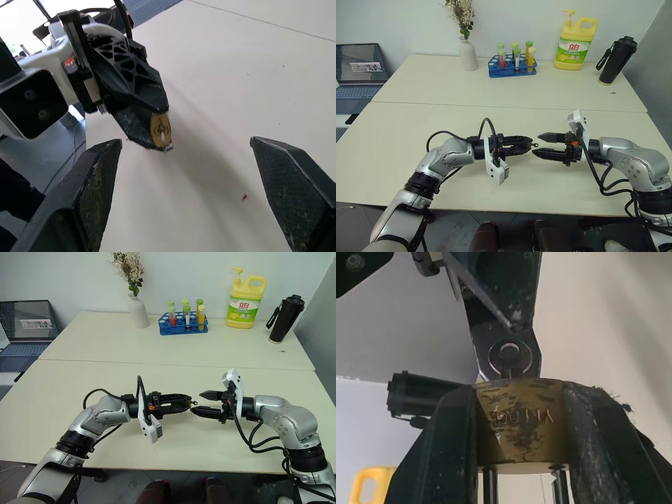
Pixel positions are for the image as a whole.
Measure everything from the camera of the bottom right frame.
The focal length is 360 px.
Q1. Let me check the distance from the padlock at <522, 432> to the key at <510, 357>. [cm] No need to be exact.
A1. 3 centimeters

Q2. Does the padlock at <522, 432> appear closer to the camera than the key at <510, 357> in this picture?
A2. yes

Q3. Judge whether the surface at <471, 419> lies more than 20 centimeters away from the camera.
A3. no

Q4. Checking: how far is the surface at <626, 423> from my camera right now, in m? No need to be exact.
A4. 0.07 meters

